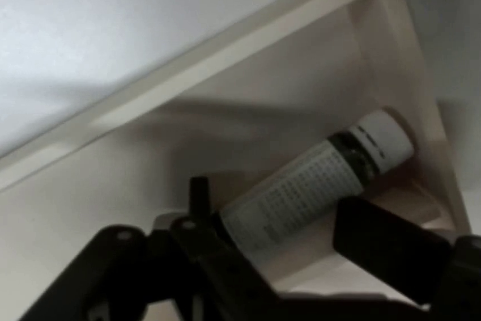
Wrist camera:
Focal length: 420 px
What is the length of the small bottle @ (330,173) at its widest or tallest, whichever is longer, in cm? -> 7.6 cm
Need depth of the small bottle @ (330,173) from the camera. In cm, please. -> 15.4 cm
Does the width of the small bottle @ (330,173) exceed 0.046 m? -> no
